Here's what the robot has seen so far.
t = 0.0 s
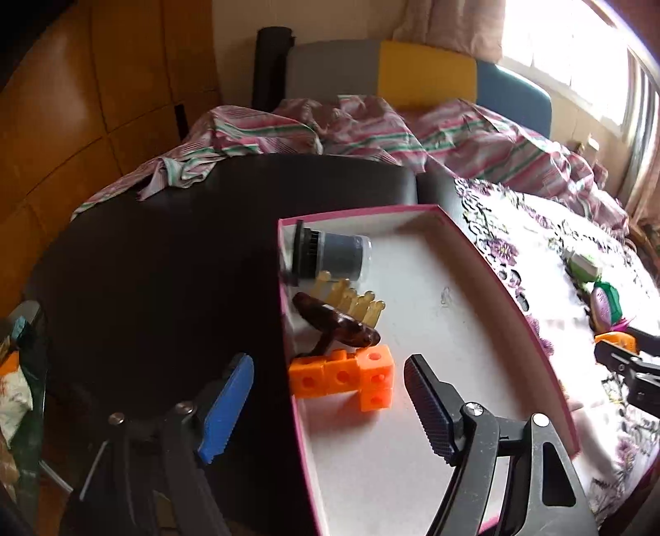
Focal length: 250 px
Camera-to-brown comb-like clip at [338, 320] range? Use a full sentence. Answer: The estimated depth of the brown comb-like clip at [338, 320] from the camera is 0.144 meters.
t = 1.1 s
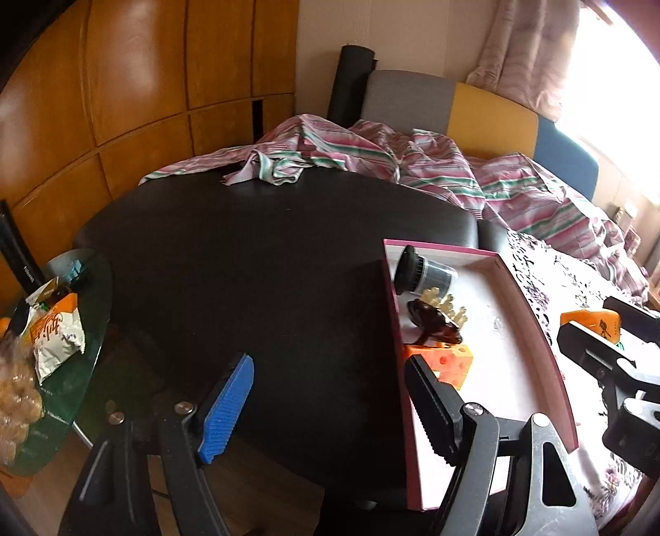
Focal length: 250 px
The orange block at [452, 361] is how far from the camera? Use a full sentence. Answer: The distance between the lens and the orange block at [452, 361] is 0.189 meters.
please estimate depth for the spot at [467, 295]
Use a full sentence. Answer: The photo places the spot at [467, 295] at a depth of 0.295 meters.
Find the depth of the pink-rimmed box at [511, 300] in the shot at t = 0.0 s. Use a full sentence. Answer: Seen from the camera, the pink-rimmed box at [511, 300] in the shot at t = 0.0 s lies at a depth of 0.180 meters.
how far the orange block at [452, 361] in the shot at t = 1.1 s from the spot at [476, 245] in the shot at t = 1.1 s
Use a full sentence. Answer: The straight-line distance between the orange block at [452, 361] in the shot at t = 1.1 s and the spot at [476, 245] in the shot at t = 1.1 s is 0.303 meters.
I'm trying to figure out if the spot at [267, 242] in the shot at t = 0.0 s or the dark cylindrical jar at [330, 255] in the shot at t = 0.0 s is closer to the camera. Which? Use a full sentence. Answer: Between the dark cylindrical jar at [330, 255] in the shot at t = 0.0 s and the spot at [267, 242] in the shot at t = 0.0 s, the nearer to the camera turns out to be the dark cylindrical jar at [330, 255] in the shot at t = 0.0 s.
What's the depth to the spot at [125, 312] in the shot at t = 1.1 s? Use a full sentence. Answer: The photo places the spot at [125, 312] in the shot at t = 1.1 s at a depth of 0.257 meters.
